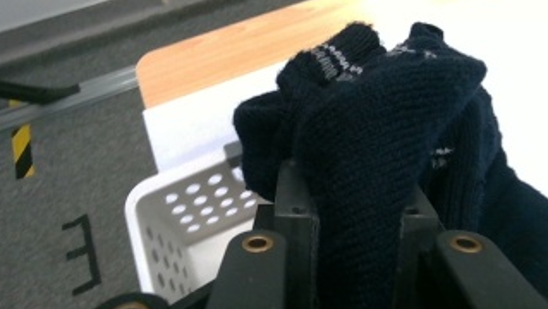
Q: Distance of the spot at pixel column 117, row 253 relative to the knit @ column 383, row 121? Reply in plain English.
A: roughly 964 millimetres
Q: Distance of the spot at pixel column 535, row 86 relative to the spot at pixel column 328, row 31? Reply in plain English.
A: roughly 217 millimetres
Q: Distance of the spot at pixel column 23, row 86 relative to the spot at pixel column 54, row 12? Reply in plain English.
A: roughly 300 millimetres
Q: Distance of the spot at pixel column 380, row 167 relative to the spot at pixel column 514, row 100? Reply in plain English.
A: roughly 323 millimetres
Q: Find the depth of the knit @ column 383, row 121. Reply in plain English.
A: I'd estimate 86 millimetres.
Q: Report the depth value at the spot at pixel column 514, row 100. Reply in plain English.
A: Looks like 332 millimetres.
